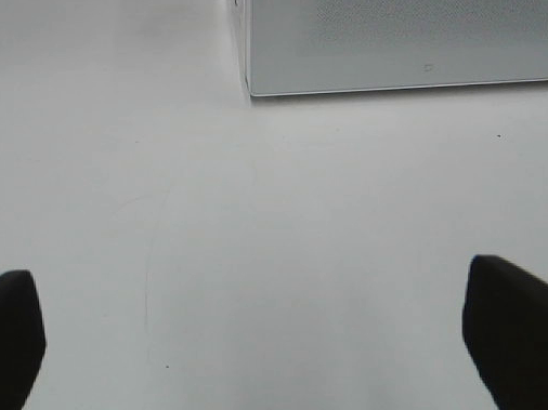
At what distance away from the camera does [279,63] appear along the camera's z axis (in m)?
0.496

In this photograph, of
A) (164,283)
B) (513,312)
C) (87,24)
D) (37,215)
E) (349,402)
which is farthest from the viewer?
(87,24)

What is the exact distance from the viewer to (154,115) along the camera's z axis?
526 millimetres

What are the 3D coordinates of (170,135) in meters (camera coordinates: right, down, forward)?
(-0.099, -0.067, 0.507)

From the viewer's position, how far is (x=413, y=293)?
0.408 metres

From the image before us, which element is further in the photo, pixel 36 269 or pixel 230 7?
pixel 230 7

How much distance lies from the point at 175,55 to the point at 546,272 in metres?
0.418

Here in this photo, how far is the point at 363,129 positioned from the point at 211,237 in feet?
0.621

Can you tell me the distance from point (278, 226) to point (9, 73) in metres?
0.351

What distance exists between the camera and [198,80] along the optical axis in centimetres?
56.0

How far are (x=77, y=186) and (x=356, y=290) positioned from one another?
0.255 m

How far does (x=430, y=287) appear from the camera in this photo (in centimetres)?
41.2

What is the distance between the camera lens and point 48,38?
0.604 metres

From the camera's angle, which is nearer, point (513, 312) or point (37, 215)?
point (513, 312)

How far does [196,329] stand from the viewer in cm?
38.6

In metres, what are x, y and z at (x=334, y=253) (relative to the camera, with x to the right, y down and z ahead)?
(0.048, 0.039, 0.428)

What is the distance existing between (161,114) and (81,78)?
0.108 meters

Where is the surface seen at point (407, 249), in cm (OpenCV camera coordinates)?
(10.6, 3.5, 43.2)

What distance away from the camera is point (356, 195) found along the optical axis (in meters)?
0.466

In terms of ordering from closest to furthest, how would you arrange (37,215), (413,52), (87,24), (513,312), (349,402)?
(513,312) < (349,402) < (37,215) < (413,52) < (87,24)

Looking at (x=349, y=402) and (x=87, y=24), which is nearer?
(x=349, y=402)

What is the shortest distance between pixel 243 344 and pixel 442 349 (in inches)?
5.43

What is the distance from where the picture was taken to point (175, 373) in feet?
1.198
